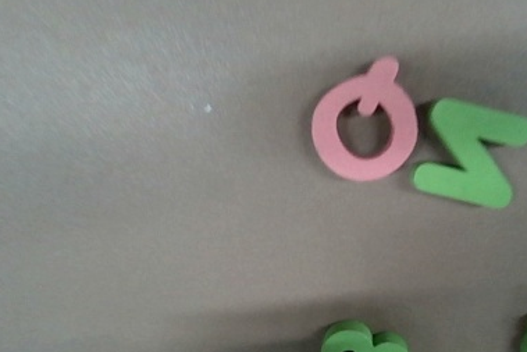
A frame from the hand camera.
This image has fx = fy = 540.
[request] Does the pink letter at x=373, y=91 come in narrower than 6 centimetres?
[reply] yes
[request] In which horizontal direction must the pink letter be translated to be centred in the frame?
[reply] left
